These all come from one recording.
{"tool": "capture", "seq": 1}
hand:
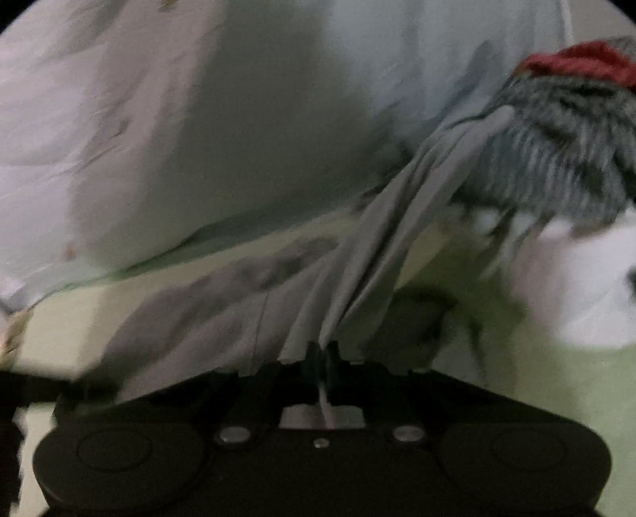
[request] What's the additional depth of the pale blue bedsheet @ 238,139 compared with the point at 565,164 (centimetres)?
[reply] 17.2
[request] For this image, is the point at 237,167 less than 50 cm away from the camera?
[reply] yes
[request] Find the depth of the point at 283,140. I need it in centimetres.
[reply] 33.3
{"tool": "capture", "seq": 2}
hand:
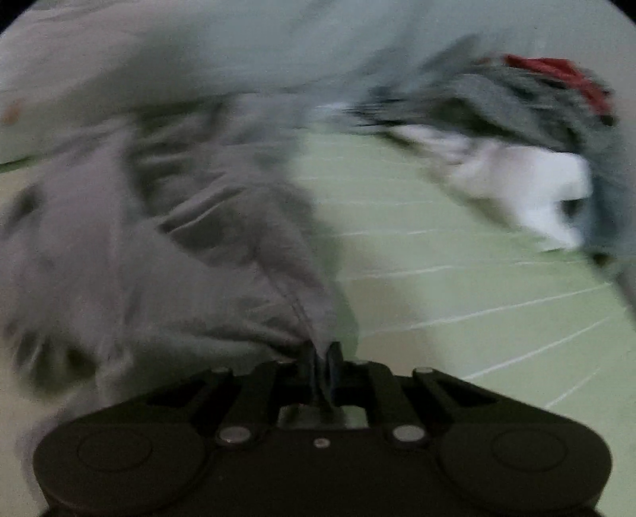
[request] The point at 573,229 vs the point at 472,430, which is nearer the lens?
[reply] point at 472,430
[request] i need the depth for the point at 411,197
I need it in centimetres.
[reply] 31.1
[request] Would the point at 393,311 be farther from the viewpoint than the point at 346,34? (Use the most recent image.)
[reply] no
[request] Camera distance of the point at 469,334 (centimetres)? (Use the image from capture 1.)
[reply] 22.7
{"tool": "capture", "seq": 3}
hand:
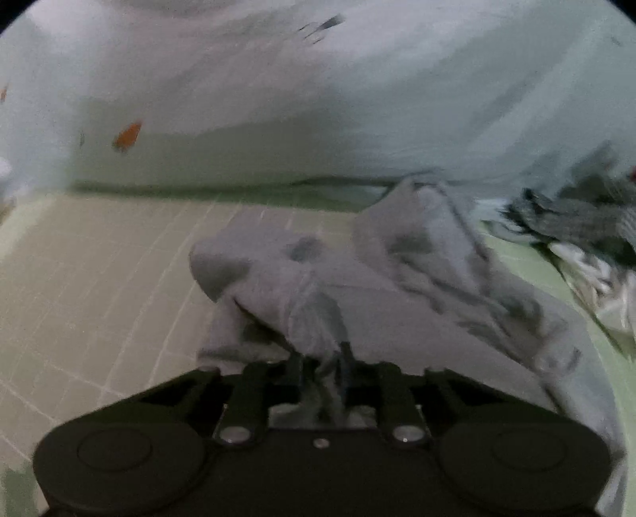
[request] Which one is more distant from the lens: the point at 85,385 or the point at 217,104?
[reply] point at 217,104
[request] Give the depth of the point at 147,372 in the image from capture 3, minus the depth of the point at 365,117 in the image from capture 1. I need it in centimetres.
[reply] -13.7
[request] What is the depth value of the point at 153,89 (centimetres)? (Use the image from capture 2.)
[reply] 30.6
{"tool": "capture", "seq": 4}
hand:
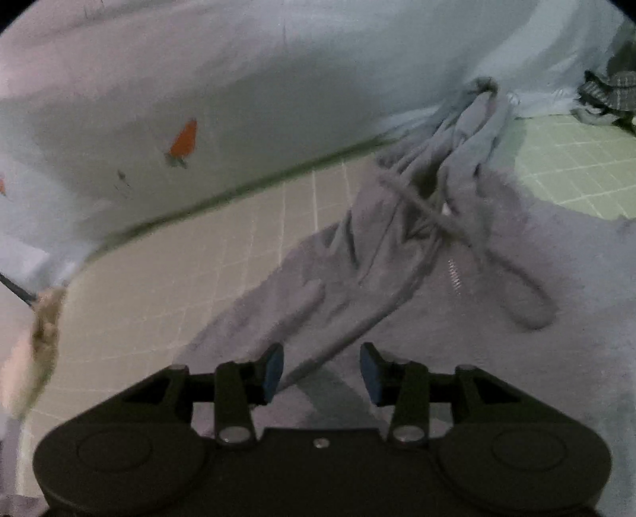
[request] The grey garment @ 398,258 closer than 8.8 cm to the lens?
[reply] no
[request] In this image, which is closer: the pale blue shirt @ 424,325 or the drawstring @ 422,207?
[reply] pale blue shirt
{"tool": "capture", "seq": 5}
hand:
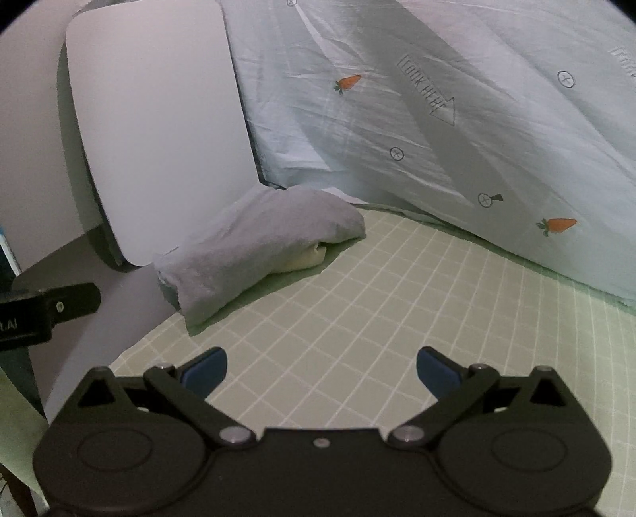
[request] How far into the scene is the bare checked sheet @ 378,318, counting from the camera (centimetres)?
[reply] 41.8
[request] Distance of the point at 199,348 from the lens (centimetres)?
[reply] 38.4
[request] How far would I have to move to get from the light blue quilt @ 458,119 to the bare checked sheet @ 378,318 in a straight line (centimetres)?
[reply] 32.0
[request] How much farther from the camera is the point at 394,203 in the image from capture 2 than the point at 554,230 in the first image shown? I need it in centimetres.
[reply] 13.8
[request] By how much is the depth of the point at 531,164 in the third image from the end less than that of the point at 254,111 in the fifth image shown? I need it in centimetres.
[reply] 25.4
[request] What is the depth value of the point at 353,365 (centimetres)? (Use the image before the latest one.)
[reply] 17.0
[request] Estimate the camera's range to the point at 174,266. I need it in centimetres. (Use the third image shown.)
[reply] 28.1
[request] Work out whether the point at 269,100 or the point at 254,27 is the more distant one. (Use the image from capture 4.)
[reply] point at 269,100
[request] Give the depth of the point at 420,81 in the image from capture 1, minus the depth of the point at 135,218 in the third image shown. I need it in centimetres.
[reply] -4.7
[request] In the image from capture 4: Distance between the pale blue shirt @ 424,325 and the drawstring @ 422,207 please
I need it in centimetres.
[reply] 9.5
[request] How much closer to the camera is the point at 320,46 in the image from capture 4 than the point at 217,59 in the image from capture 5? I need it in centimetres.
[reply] 28.4
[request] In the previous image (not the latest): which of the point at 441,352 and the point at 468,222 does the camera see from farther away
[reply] point at 468,222
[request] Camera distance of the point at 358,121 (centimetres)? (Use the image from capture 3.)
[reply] 30.1
